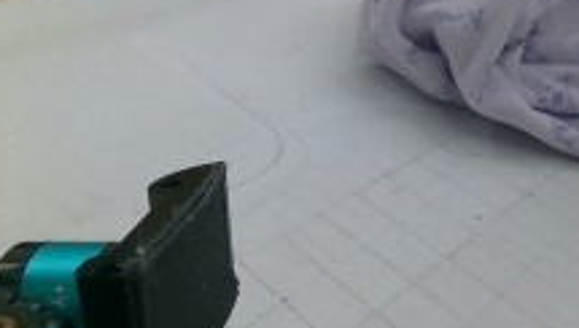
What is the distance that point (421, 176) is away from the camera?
251mm

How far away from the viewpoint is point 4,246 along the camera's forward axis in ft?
0.693

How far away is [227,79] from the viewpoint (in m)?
0.312

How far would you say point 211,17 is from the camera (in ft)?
1.233

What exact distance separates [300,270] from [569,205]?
0.400 ft

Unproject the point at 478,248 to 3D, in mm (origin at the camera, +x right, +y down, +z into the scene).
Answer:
(72, 32, 215)

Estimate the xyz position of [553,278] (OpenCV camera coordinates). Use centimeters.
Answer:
(9.7, 4.2, 20.4)

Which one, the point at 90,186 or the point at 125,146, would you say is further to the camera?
the point at 125,146

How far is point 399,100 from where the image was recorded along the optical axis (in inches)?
11.96

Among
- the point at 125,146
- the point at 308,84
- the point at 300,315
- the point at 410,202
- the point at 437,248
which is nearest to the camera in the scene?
the point at 300,315

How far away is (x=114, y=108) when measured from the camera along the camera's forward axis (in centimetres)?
28.5

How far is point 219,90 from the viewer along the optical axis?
0.995 ft

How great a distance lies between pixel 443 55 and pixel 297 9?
0.455 feet

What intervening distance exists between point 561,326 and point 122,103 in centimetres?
21.4

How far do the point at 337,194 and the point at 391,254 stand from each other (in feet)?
0.125

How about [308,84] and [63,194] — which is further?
[308,84]

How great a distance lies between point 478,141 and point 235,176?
0.386 feet

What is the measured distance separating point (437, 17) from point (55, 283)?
0.765 ft

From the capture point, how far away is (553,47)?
28.4cm

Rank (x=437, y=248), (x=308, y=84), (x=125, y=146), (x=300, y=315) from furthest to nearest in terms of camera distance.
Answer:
(x=308, y=84), (x=125, y=146), (x=437, y=248), (x=300, y=315)

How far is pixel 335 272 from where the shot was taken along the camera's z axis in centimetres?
20.5

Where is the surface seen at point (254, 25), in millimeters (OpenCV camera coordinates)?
(-20, -86, 370)

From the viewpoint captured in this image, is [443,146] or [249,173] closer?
[249,173]
